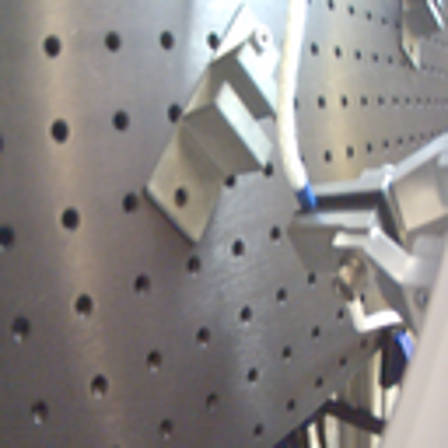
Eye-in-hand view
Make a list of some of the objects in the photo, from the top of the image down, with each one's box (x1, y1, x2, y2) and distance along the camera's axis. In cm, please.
metal bracket: [402, 0, 444, 70], 27.7 cm
metal bracket: [147, 7, 276, 242], 14.3 cm

